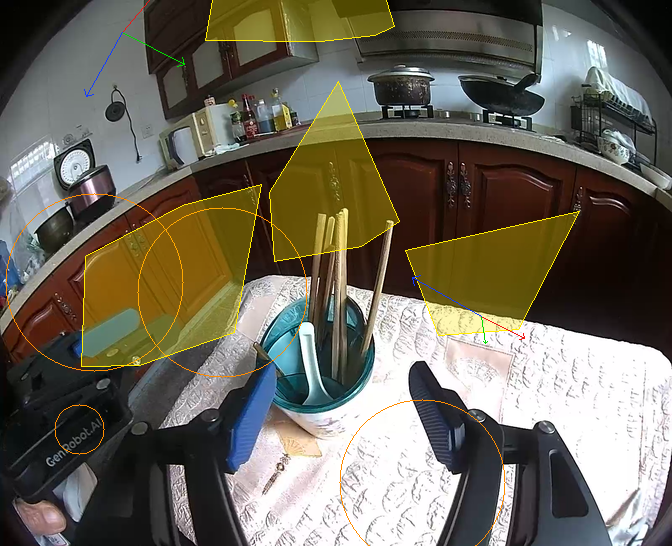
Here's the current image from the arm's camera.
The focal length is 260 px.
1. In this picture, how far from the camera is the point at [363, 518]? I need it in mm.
203 millimetres.
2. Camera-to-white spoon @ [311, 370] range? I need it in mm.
243 millimetres.
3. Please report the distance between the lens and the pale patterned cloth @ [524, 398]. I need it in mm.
264 millimetres.
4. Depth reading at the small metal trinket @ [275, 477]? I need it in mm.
251 millimetres.
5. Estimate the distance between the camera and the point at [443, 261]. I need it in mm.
892 millimetres.
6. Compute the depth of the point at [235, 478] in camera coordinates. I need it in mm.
248 millimetres.
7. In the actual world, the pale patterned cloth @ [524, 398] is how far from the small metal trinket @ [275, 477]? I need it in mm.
338 millimetres.
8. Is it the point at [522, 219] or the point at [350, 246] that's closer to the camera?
The point at [522, 219].
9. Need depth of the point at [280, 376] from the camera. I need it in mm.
264 millimetres.
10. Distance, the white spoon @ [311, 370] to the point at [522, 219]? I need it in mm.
804 millimetres.
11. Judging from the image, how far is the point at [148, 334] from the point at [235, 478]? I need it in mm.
254 millimetres.
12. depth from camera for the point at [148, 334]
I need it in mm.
110 millimetres.
